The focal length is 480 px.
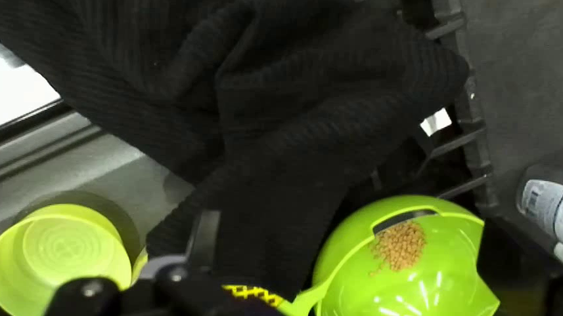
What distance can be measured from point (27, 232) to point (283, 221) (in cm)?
22.9

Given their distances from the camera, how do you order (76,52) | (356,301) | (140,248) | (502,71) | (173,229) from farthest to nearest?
1. (502,71)
2. (356,301)
3. (140,248)
4. (76,52)
5. (173,229)

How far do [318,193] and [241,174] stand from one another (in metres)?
0.095

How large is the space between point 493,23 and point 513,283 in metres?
0.527

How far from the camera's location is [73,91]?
1.300ft

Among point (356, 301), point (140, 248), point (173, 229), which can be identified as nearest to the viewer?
point (173, 229)

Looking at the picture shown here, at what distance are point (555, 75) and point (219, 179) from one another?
0.506 meters

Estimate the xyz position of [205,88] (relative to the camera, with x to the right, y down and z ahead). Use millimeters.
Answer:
(-62, -56, 394)

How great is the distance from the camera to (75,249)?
441 millimetres

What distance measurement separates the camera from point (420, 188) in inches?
20.84

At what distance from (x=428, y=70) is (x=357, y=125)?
74 millimetres

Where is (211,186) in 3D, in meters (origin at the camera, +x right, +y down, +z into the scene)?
(-0.052, 0.021, 0.353)

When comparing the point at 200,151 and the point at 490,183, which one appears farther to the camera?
the point at 490,183

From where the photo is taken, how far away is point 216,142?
0.423 m

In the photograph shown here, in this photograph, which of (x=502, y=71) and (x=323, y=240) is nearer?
(x=323, y=240)

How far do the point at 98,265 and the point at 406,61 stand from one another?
331mm

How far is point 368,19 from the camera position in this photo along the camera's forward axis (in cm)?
40.3

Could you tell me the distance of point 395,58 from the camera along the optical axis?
378 millimetres

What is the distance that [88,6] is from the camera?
374 mm

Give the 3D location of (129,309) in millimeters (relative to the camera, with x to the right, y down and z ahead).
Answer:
(-35, 35, 108)

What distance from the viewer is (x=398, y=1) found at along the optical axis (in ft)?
1.546

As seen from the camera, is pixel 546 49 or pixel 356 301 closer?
pixel 356 301

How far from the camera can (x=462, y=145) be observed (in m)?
0.516
